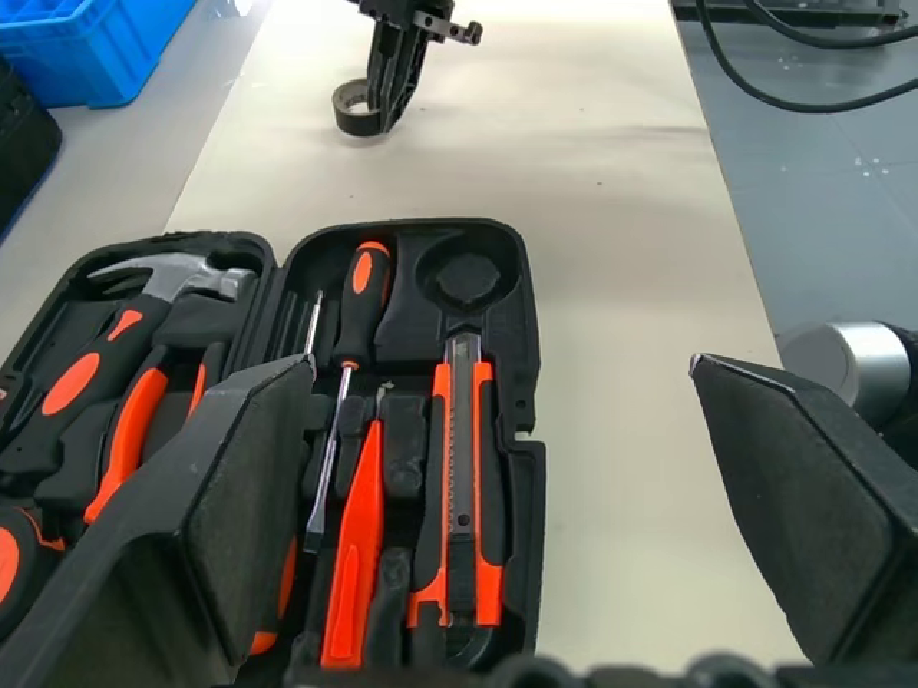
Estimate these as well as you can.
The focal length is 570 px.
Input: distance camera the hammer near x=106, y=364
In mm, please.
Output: 298
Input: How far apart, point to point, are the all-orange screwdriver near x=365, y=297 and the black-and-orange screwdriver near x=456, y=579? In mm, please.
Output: 152
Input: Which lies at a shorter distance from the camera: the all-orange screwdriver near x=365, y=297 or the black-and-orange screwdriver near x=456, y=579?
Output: black-and-orange screwdriver
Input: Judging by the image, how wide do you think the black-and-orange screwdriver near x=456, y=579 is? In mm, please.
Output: 34
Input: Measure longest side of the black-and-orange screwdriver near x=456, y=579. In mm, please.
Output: 135
